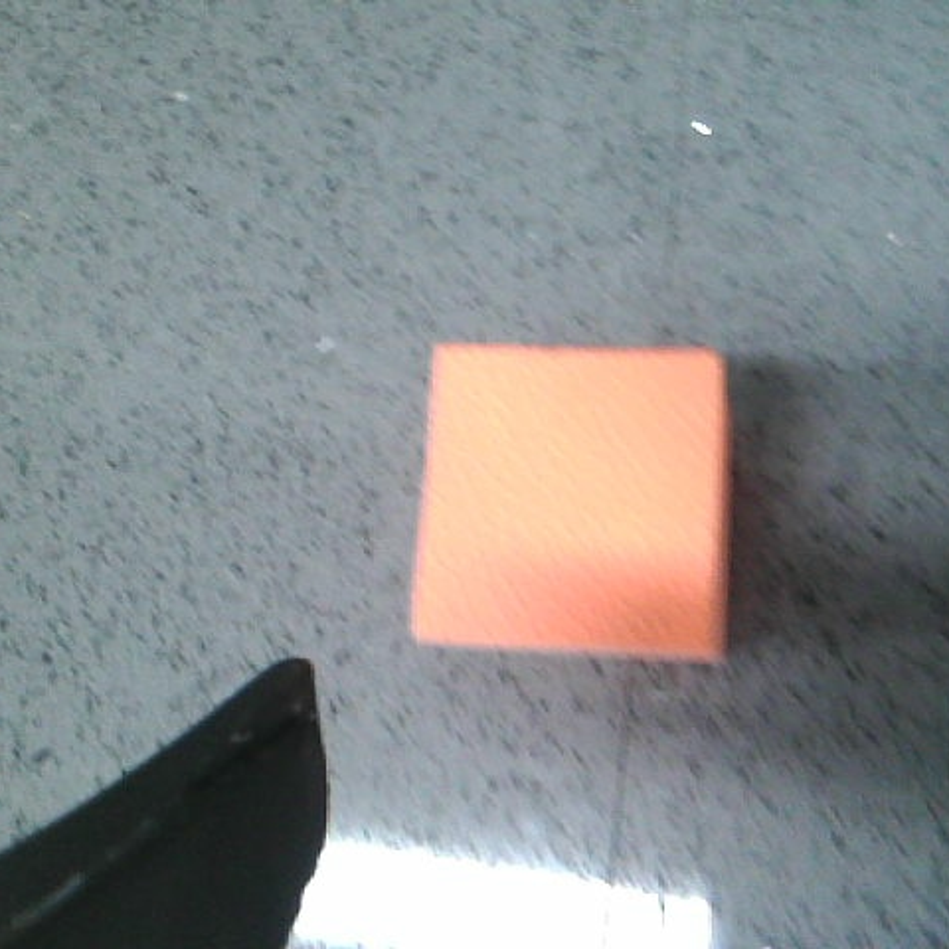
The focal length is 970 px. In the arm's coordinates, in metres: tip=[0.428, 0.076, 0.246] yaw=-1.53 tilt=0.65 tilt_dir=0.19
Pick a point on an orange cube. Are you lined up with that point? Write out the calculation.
Orange cube: at (576, 503)
Spot straight below the gripper: (703, 726)
Error right in the picture ≈ -0.020 m
Error up in the picture ≈ 0.043 m
Picture right, in the arm's axes = (cos(yaw), sin(yaw)) = (cos(-1.53), sin(-1.53)) = (0.041, -0.999)
Picture up, in the arm's axes = (-sin(yaw), cos(yaw)) = (0.999, 0.041)
Move = error right × picture right + error up × picture up = -0.020 × (0.041, -0.999) + 0.043 × (0.999, 0.041) = (0.042, 0.022) m
Target = tip + move = (0.428, 0.076) + (0.042, 0.022) = (0.470, 0.098) m
Distance to move = √(0.042² + 0.022²) = 0.047 m
Lined up (within 0.02 m)? 0.047 ≥ 0.02, so no
